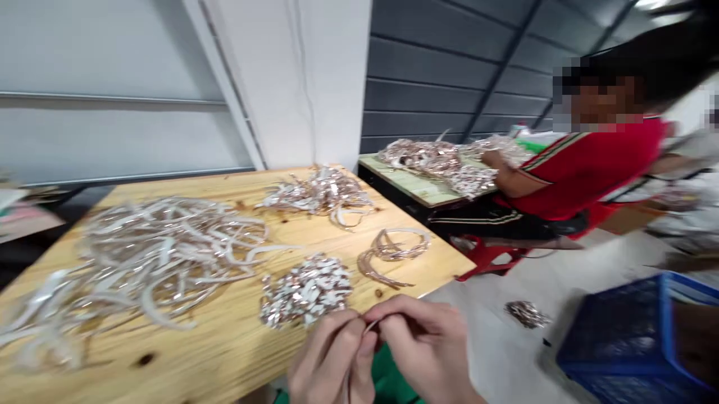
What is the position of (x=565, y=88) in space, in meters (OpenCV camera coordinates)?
(0.617, -0.464, 0.535)

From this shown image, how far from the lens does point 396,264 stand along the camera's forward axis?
38.0 cm

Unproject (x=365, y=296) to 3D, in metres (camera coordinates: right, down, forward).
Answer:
(0.007, 0.226, 0.320)

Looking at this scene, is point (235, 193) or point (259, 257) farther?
point (235, 193)

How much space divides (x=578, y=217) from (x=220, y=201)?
1337 millimetres

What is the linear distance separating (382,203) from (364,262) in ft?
0.962

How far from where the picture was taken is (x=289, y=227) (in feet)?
1.527

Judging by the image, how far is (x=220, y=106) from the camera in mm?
554

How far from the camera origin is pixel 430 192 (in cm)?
66.6

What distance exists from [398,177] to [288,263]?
599mm

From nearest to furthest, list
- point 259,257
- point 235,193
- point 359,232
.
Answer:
point 259,257 → point 359,232 → point 235,193

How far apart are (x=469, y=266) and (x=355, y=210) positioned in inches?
13.31

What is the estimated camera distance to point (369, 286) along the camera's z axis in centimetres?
33.3

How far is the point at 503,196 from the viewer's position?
27.85 inches

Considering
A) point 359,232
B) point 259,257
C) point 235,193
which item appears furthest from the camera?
point 235,193

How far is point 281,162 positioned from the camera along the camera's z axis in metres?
0.803

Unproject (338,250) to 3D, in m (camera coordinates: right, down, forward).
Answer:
(-0.052, 0.147, 0.403)

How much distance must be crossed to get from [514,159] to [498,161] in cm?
36.5

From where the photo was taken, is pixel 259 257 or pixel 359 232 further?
pixel 359 232

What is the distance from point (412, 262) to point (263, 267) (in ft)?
0.998

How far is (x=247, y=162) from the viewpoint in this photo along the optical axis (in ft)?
2.357

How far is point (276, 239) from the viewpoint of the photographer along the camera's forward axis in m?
0.417
